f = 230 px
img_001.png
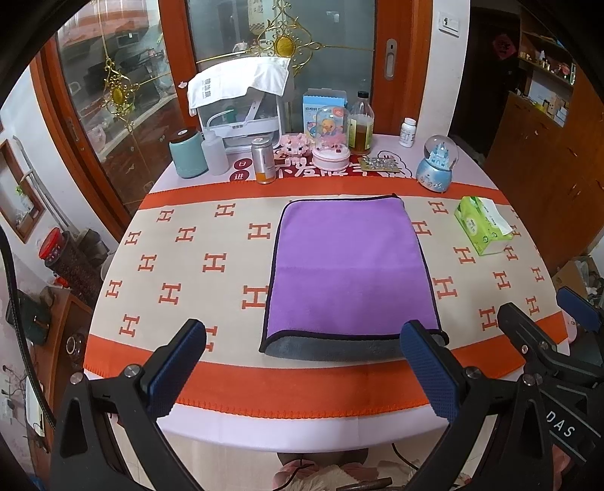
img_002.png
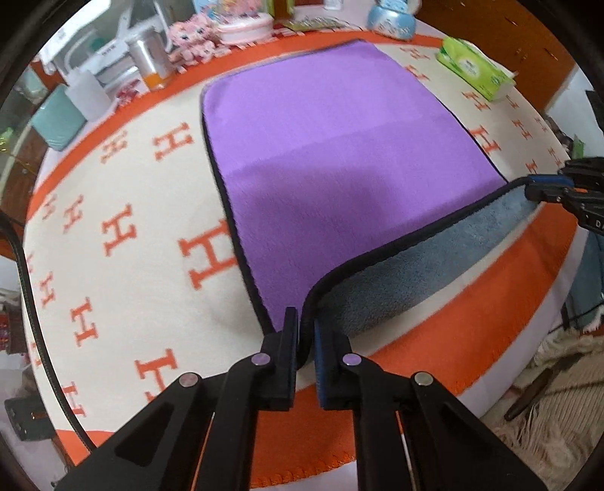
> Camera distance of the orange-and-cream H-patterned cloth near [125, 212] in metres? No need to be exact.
Approximately 0.18 meters
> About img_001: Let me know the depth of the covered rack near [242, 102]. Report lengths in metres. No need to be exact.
Approximately 0.55 meters
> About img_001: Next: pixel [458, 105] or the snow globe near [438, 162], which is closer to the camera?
The snow globe near [438, 162]
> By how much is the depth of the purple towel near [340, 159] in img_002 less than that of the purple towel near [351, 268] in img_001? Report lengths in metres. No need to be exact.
0.22 meters
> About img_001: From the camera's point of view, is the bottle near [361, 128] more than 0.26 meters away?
Yes
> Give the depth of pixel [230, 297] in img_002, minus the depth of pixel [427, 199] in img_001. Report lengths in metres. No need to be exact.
-0.36 meters
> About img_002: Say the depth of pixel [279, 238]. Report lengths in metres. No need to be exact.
Approximately 0.17 meters
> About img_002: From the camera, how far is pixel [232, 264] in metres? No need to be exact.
Approximately 0.17 meters
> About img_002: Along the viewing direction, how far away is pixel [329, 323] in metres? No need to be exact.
Approximately 0.10 meters
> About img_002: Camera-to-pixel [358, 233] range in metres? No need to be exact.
Approximately 0.17 meters
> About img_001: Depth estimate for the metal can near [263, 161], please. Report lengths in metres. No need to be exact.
Approximately 0.52 meters
